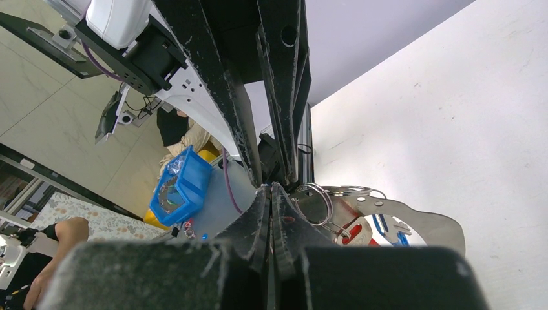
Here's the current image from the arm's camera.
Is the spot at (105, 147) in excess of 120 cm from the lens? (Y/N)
Y
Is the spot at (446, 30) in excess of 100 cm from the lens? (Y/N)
N
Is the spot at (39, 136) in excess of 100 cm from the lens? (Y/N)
Y
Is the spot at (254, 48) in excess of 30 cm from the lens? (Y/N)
N
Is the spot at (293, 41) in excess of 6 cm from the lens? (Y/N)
Y
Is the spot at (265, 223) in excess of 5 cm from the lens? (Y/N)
Y
